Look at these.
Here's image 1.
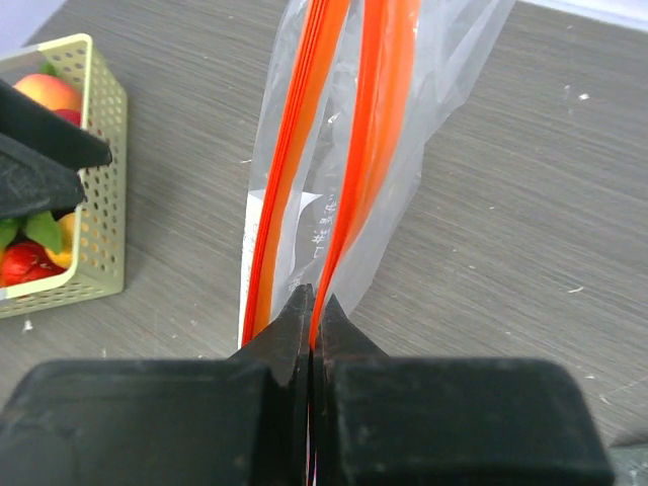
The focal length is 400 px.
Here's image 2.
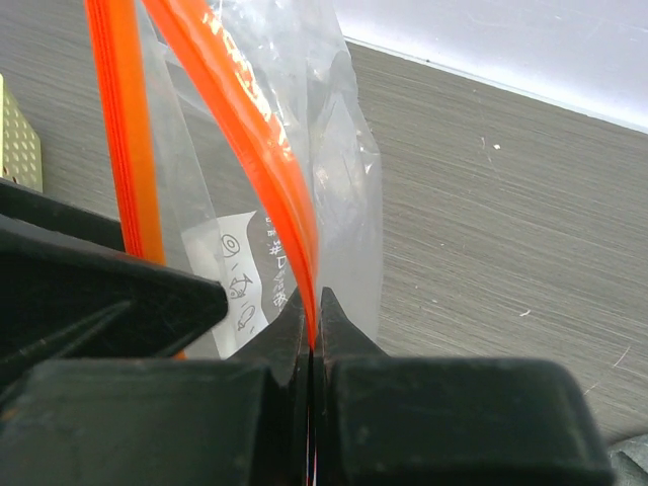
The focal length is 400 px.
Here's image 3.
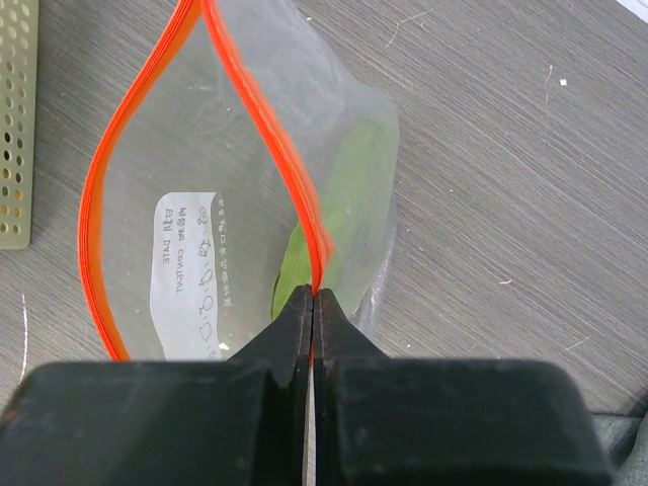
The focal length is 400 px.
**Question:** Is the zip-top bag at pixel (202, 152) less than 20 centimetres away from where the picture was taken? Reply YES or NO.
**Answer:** NO

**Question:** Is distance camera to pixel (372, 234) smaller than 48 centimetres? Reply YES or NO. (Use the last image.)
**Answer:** YES

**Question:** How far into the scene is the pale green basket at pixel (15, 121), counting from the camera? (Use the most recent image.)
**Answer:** Around 32.8 centimetres.

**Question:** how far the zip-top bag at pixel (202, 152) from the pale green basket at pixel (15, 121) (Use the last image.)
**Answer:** Roughly 15.2 centimetres.

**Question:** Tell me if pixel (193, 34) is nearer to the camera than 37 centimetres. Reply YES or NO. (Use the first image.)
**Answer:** NO

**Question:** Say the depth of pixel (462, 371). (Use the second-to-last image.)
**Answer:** 3.4 centimetres or so.

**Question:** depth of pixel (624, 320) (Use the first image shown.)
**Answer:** Pixel (624, 320) sits about 33.1 centimetres away.

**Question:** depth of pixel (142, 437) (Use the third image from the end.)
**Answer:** Depth: 3.1 centimetres.

